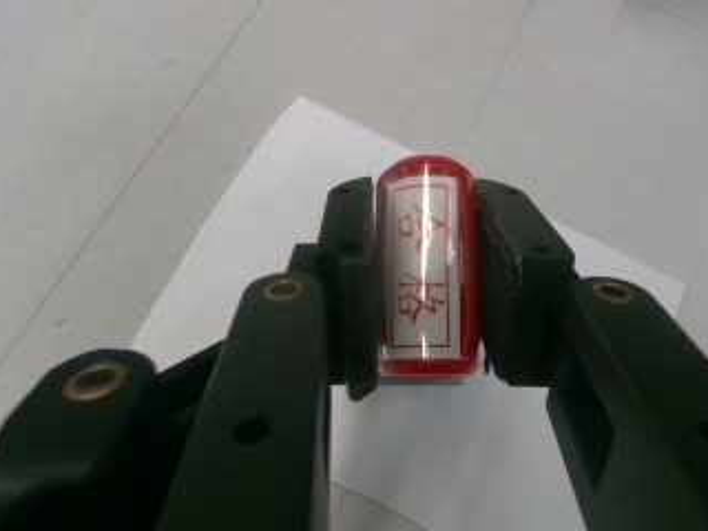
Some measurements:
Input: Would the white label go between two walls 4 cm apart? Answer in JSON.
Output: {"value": true}
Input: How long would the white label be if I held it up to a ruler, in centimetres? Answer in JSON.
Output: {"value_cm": 3.8}
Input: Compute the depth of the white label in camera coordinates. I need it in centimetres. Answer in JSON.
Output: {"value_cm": 10.1}
